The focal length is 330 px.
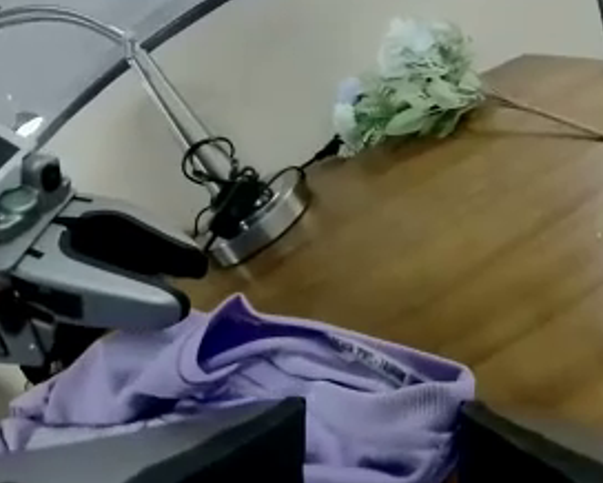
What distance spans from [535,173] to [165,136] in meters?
0.47

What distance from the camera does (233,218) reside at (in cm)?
34.3

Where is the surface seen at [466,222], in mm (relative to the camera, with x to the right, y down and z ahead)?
(107, -13, 200)

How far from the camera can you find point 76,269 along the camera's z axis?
18.7 centimetres

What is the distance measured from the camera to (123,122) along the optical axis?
1.517ft

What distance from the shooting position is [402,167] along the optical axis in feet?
1.05

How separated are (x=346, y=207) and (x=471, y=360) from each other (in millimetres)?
210

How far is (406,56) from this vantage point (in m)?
0.33

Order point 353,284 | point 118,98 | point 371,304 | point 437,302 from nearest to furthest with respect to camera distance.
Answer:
point 437,302 < point 371,304 < point 353,284 < point 118,98

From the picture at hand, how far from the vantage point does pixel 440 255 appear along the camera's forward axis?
7.54 inches

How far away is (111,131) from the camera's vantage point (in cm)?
46.8

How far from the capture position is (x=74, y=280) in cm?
17.9

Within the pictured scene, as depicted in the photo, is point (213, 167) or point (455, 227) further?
point (213, 167)

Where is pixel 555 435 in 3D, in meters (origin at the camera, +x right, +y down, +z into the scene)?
(0.052, 0.043, 0.052)

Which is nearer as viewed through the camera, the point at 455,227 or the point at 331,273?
the point at 455,227

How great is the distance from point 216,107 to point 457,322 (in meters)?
0.43

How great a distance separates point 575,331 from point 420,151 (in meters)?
0.26

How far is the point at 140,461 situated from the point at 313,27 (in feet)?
1.57

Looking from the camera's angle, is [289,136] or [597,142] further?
[289,136]

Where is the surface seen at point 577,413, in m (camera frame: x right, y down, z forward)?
(0.094, 0.063, 0.084)

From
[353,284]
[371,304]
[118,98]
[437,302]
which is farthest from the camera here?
[118,98]

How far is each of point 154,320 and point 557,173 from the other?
0.27m

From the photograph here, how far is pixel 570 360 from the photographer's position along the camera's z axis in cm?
9.9
